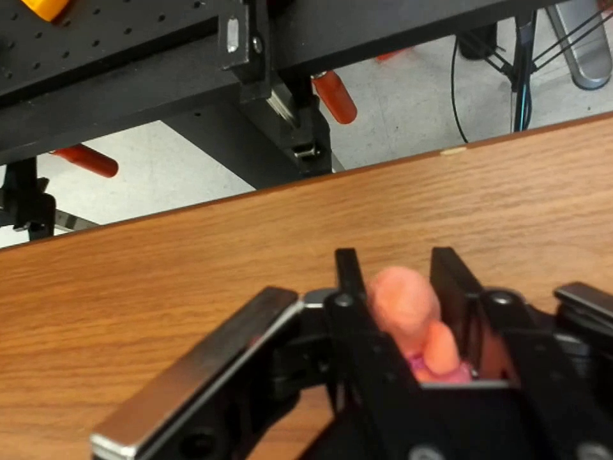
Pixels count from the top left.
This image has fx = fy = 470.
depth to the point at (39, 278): 27.0 centimeters.
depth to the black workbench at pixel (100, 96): 31.7 centimeters.
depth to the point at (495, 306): 12.4 centimeters.
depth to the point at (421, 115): 102.9 centimeters.
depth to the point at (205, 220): 24.1 centimeters.
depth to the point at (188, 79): 29.3 centimeters.
